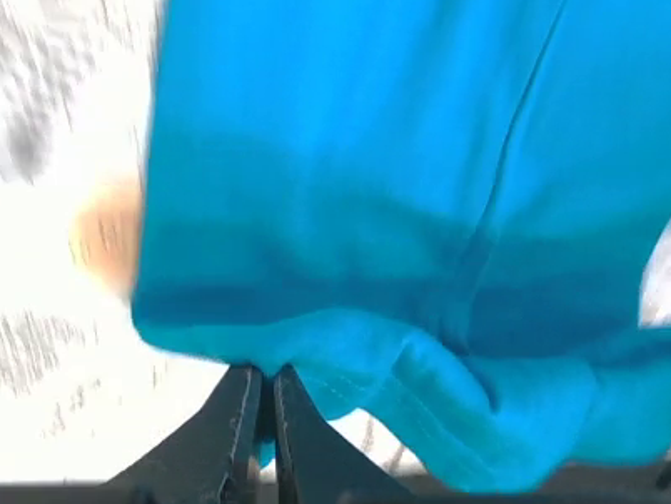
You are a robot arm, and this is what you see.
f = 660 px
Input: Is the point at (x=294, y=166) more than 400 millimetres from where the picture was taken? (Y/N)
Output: N.
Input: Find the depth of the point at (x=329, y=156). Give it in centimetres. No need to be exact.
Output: 21 centimetres.
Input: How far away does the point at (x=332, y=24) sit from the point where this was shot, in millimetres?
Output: 189 millimetres.
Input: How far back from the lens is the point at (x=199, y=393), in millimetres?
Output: 244 millimetres.
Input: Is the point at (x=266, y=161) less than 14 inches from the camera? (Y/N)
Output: Y.
